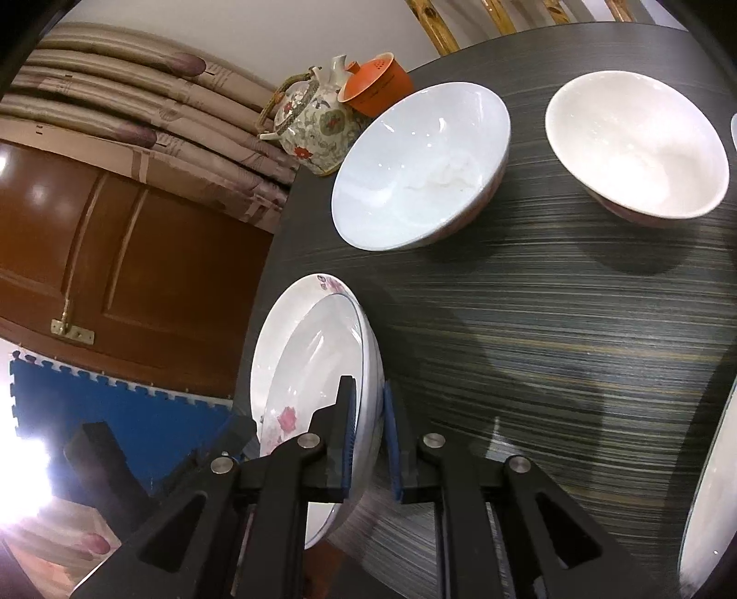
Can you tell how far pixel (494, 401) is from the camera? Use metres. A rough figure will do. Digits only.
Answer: 0.15
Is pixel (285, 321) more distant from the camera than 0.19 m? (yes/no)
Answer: yes
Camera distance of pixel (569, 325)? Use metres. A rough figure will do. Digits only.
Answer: 0.13
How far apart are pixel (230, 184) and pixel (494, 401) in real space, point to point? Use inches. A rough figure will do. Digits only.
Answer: 31
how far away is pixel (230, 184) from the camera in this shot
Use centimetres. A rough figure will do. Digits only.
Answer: 66
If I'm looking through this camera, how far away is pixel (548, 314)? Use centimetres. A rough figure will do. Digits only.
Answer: 14
